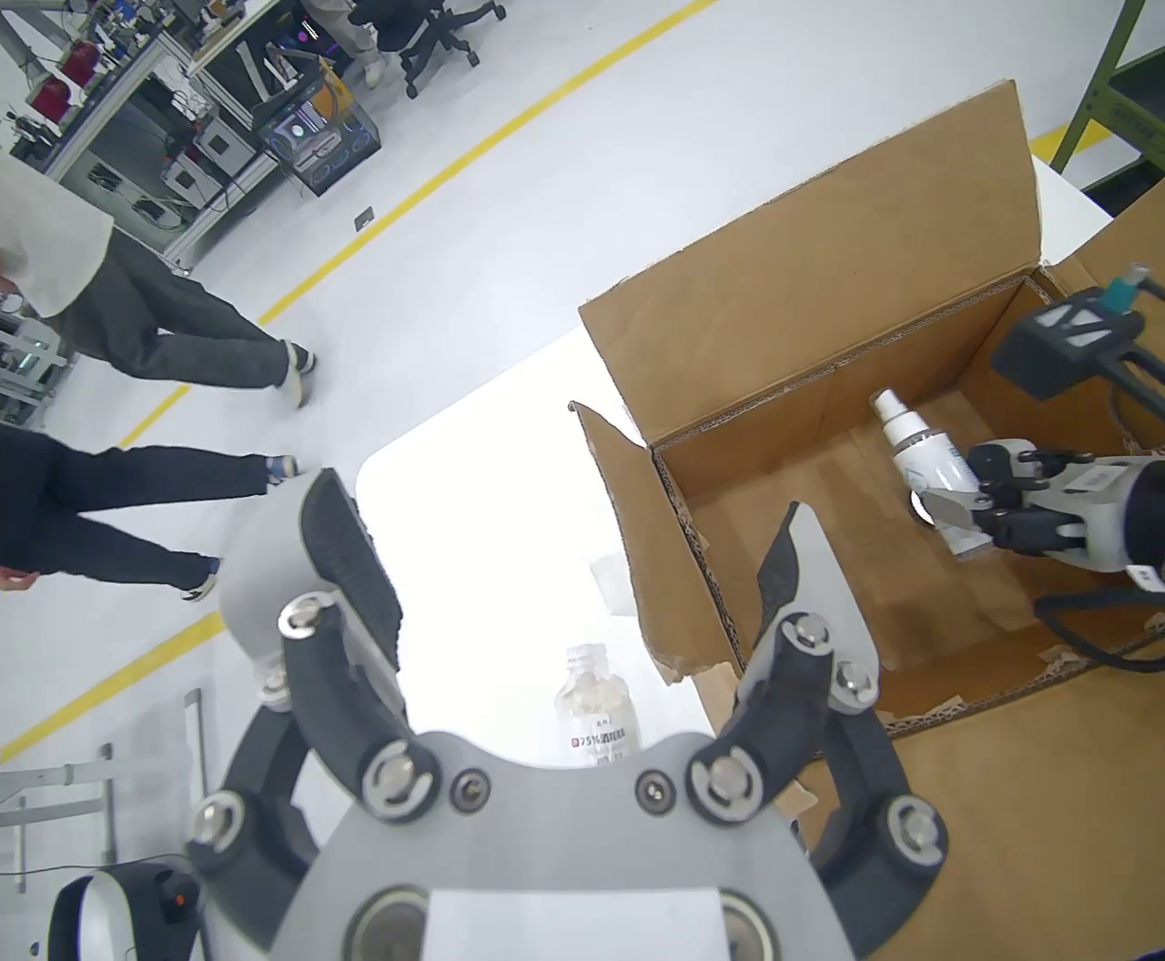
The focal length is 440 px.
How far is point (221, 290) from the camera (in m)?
2.483
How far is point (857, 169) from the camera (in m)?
0.254
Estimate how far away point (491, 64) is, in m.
2.114
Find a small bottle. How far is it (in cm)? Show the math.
Position in the image: (596, 712)
Edge pixels: (556, 710), (629, 698)
Size in the image = sqrt((629 - 556)^2 + (710 - 698)^2) = 74 px
Real size ≈ 8.2 cm
Depth = focal length * real size / size in the image = 440 * 8.2 / 74 = 48.8 cm
